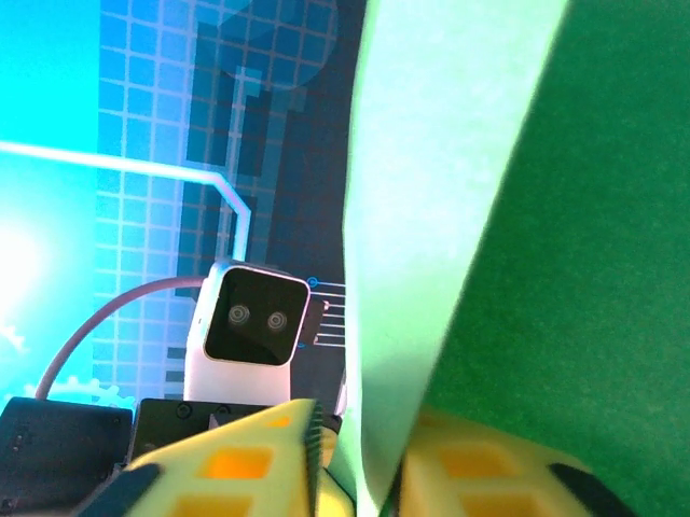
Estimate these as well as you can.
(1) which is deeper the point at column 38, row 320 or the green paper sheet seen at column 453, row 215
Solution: The point at column 38, row 320.
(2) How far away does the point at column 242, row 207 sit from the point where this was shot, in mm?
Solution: 616mm.
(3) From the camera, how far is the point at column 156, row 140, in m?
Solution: 0.560m.
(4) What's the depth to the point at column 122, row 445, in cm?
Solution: 21.5cm.
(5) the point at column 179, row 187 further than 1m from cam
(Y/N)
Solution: N.
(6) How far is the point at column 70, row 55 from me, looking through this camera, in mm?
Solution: 503mm.
